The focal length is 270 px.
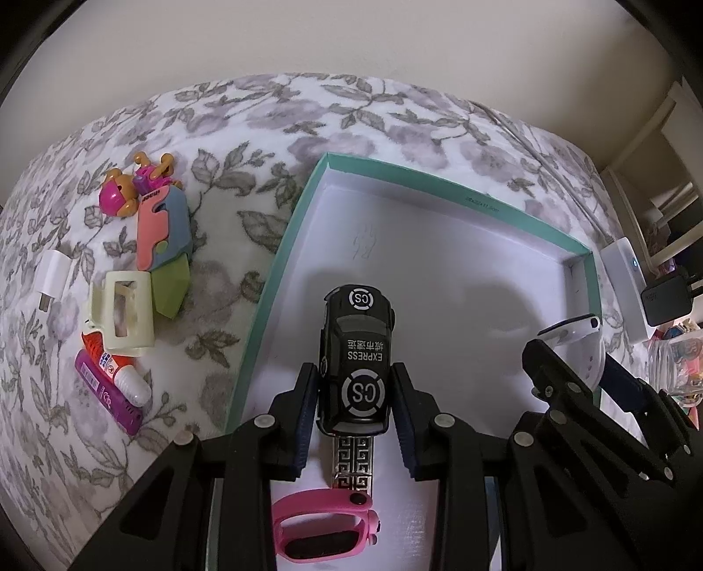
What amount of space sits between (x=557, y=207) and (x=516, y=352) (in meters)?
0.18

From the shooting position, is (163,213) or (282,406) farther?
(163,213)

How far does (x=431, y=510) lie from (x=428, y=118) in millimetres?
338

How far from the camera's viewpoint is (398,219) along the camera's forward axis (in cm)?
17.8

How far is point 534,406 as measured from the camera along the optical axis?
146 millimetres

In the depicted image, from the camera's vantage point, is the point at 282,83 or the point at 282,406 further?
the point at 282,83

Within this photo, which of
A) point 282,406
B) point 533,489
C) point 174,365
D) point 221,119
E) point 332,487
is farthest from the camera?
point 221,119

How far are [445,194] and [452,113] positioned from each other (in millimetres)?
164

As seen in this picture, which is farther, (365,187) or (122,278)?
(365,187)

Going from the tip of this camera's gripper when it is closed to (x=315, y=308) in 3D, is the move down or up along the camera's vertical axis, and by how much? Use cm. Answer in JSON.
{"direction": "up", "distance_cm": 3.1}

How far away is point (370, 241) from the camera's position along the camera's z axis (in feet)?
0.56

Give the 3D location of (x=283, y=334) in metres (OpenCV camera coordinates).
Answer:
(-0.038, 0.018, 0.150)

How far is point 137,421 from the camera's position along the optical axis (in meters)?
0.12

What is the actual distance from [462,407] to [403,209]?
138 mm

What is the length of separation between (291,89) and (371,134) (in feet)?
0.41

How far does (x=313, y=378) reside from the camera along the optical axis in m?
0.11

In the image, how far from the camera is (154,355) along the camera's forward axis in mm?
141

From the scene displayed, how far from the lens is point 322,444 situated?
0.437 ft

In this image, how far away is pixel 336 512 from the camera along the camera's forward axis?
0.314 ft

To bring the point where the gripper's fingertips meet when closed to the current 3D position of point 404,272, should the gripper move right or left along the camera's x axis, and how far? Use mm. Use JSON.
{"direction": "right", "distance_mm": 34}

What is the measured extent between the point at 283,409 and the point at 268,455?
0.067ft

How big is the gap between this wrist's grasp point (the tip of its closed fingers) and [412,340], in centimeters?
4.6

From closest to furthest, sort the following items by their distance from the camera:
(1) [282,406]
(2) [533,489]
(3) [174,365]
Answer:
(2) [533,489] < (1) [282,406] < (3) [174,365]

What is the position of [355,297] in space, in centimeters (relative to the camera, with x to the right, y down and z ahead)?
(0.2, -0.2, 12.2)

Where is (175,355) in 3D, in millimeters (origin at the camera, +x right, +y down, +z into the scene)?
(-111, 34, 143)

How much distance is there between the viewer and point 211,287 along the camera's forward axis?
6.22 inches

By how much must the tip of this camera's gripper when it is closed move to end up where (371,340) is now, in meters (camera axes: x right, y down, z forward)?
(0.009, -0.019, -0.022)
